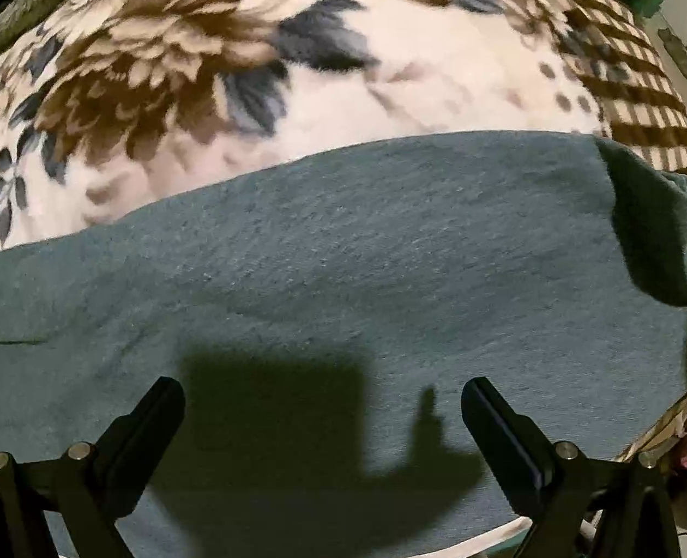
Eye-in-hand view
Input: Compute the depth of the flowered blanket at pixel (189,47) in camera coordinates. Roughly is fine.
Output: about 23 cm
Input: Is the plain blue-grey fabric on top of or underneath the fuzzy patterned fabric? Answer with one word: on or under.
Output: On
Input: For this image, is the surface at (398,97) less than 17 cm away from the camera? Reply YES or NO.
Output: NO
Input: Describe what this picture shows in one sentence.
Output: Two black gripper fingers are held over a plain blue-grey cloth with shadows on it, which lies on a cream blanket with brown and grey flowers.
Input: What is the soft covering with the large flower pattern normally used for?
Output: Keeping warm in bed
